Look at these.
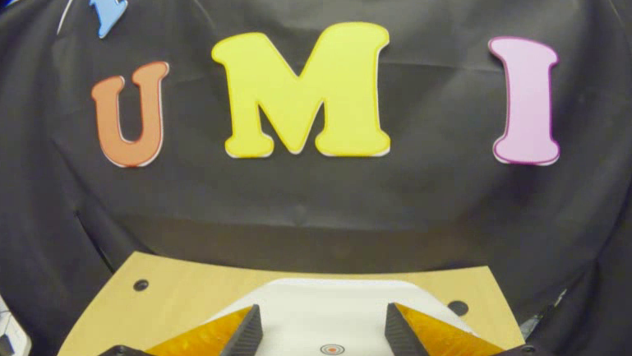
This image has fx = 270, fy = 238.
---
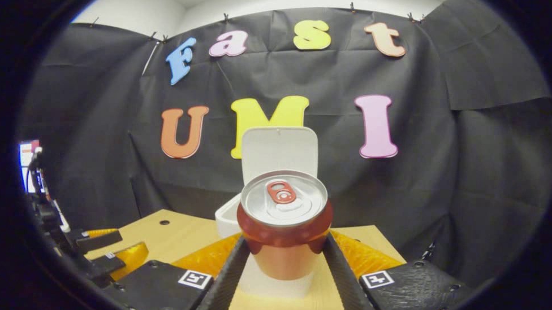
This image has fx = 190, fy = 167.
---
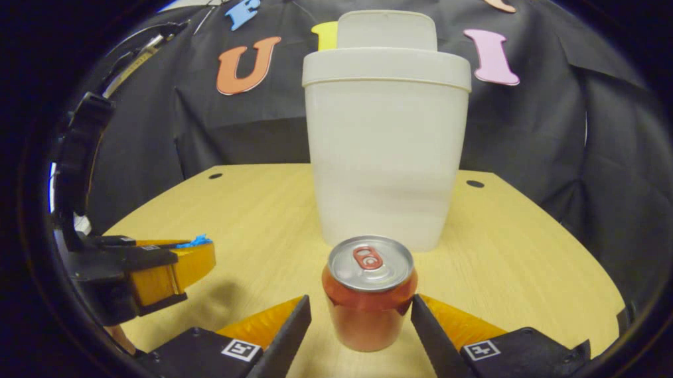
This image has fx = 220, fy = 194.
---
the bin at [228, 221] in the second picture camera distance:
29.6 cm
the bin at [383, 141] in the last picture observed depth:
23.1 cm
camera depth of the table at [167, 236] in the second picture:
60.4 cm
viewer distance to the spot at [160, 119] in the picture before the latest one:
87.3 cm
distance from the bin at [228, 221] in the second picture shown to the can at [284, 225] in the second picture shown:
24.1 cm
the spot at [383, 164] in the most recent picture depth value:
24.4 cm
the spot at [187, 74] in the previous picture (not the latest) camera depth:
85.5 cm
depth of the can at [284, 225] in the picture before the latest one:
9.1 cm
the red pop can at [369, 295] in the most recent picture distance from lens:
10.8 cm
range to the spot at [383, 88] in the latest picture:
20.3 cm
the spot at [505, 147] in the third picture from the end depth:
42.1 cm
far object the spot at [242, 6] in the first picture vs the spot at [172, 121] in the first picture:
The spot at [172, 121] in the first picture
